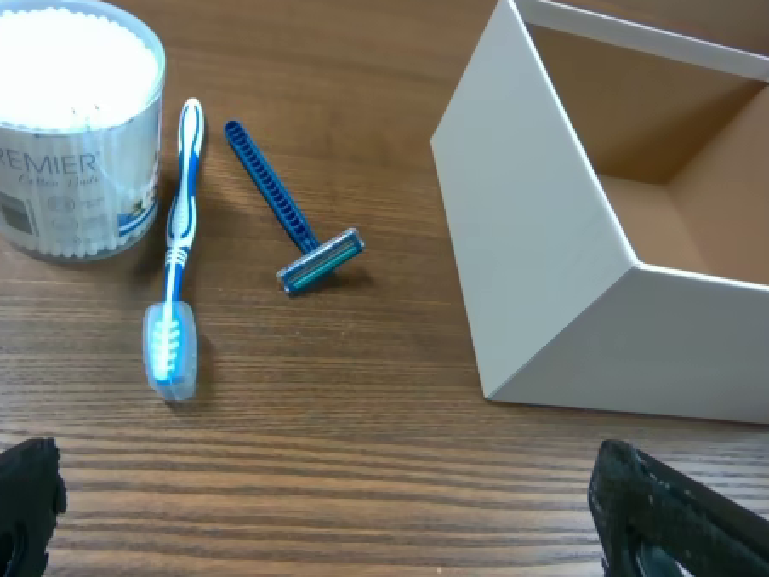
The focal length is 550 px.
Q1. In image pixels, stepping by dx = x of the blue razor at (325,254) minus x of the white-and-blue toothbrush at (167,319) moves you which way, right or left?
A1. Right

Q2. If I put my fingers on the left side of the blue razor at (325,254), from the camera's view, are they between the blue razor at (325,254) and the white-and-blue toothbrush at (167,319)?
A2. Yes

